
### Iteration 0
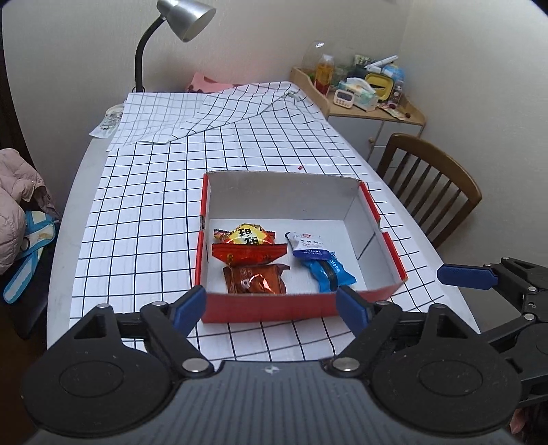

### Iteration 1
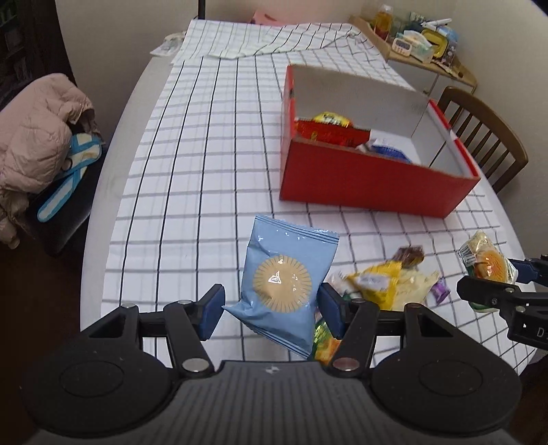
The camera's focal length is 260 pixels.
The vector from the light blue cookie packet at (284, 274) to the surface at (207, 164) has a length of 27.8 centimeters.
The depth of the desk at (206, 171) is 36.8 centimeters.
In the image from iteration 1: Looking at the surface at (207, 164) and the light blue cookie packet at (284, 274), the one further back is the surface at (207, 164).
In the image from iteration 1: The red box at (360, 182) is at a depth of 30.3 centimeters.
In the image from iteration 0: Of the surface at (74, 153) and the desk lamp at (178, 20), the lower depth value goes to the desk lamp at (178, 20).
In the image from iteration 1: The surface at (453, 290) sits 30.0 centimeters from the camera.
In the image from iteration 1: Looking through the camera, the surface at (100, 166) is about 74.8 centimeters away.
